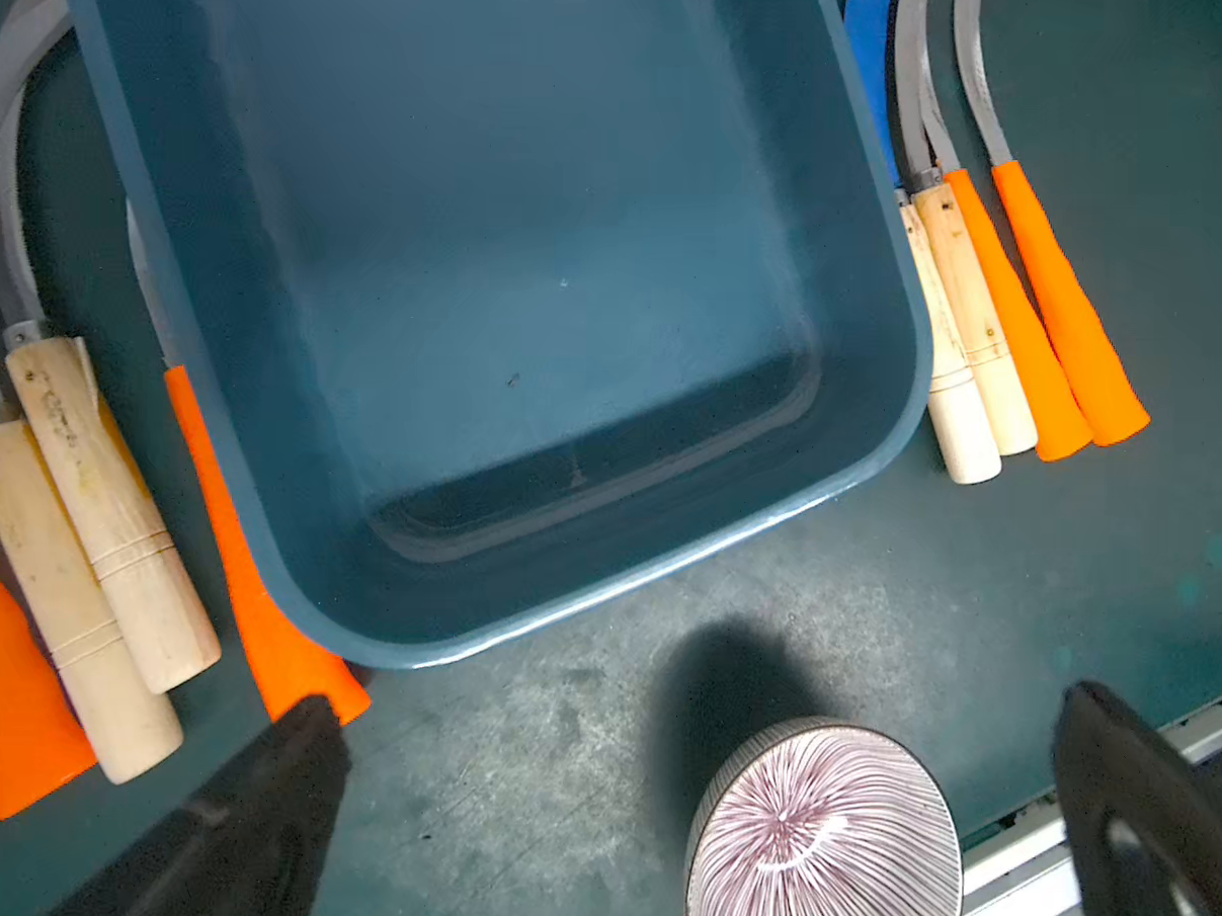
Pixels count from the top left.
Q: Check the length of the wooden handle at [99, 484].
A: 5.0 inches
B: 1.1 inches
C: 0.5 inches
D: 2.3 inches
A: A
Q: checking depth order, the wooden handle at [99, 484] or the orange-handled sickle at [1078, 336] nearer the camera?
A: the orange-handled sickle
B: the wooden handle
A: B
